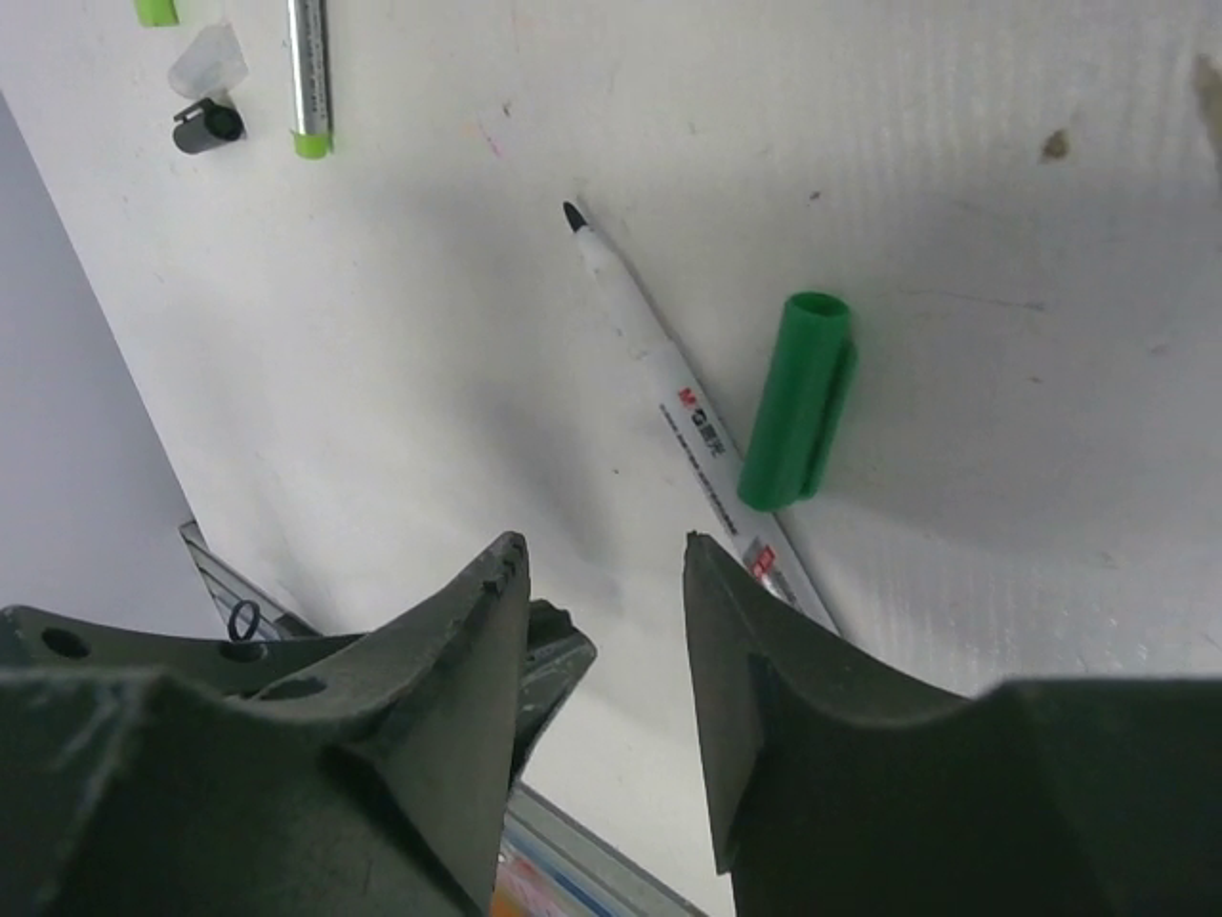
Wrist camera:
1. Pushing the lime green cap located at (312, 144) from its left side in the image, would it travel toward the edge or the middle of the photo?
The middle
2. Does moving the dark green pen cap located at (812, 367) a short way to the right in the image take it farther from the lime green cap located at (312, 144)?
Yes
3. Would the horizontal pixel coordinate of the centre be larger than that of the dark green pen cap located at (812, 367)?
No
4. Moving the dark green pen cap located at (812, 367) and the lime green cap located at (312, 144) only sideways so that one eclipses the other as seen from the camera, which gets eclipsed, the dark green pen cap located at (812, 367) or the lime green cap located at (312, 144)?
The lime green cap
5. Stretching a string straight from the camera to each, which of the lime green cap located at (312, 144) or the dark green pen cap located at (812, 367) needs less string?
The dark green pen cap
6. In a Cartesian frame with y pointing up over the image, would subtracting the y of the lime green cap located at (312, 144) from the y of the dark green pen cap located at (812, 367) give a positive or negative number?
Negative
